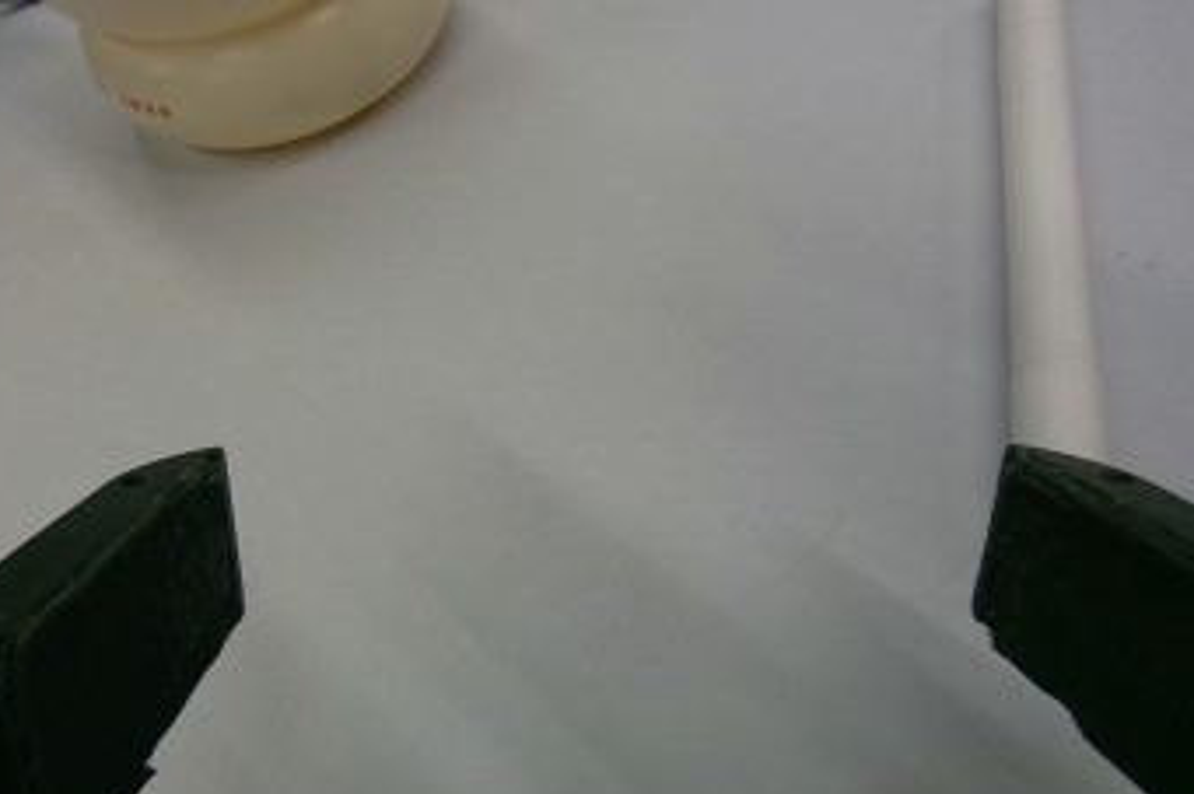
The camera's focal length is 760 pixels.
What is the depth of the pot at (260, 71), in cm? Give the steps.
True size: about 7.9 cm
Edges: (92, 75), (407, 75)
Size in pixels = 407 - 92 = 315 px
Distance from the camera = focal length * true size / size in pixels = 760 * 7.9 / 315 = 19.1 cm
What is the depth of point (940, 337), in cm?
14.3
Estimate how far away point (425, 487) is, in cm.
14.4
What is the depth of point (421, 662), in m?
0.127
